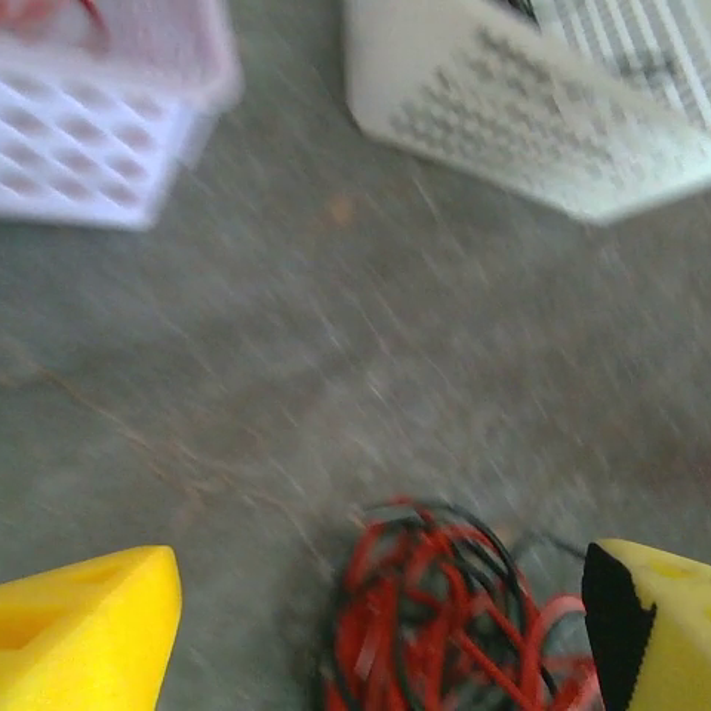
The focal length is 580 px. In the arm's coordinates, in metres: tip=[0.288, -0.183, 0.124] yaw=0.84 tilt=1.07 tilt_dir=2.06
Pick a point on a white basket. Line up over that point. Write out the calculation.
White basket: pixel (528, 107)
Spot straight below the gripper: (190, 625)
Gap right in the picture ≈ 0.105 m
Gap up in the picture ≈ 0.223 m
Picture right, in the arm's axes = (cos(yaw), sin(yaw)) = (cos(0.84), sin(0.84)) = (0.667, 0.745)
Picture up, in the arm's axes = (-sin(yaw), cos(yaw)) = (-0.745, 0.667)
Move = gap right × picture right + gap up × picture up = 0.105 × (0.667, 0.745) + 0.223 × (-0.745, 0.667) = (-0.096, 0.227) m
Target = tip + move = (0.288, -0.183) + (-0.096, 0.227) = (0.192, 0.044) m
Length of the move = √((-0.096)² + 0.227²) = 0.246 m
Lined up to begin with (within 0.02 m)? 0.246 ≥ 0.02, so no
